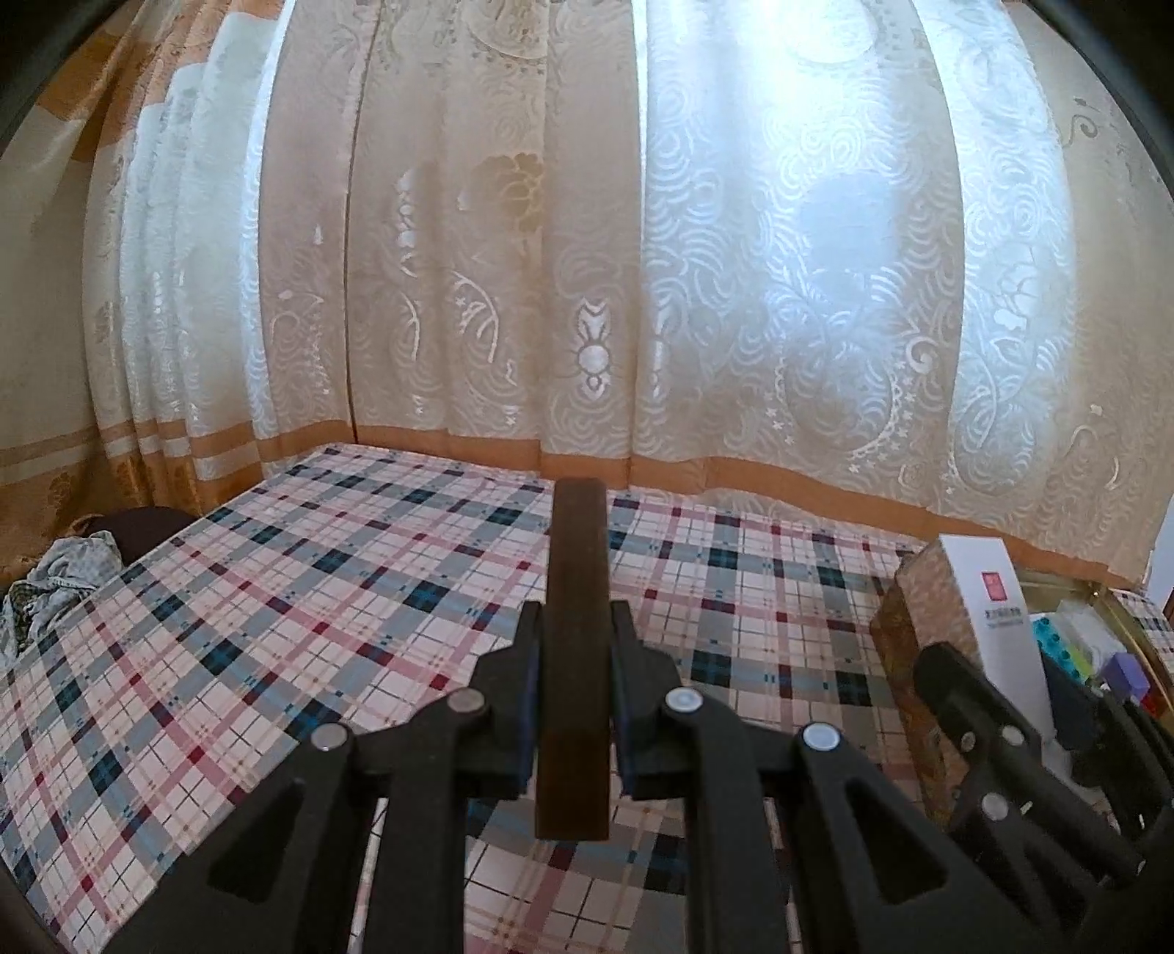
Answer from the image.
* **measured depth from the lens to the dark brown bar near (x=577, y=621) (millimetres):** 105
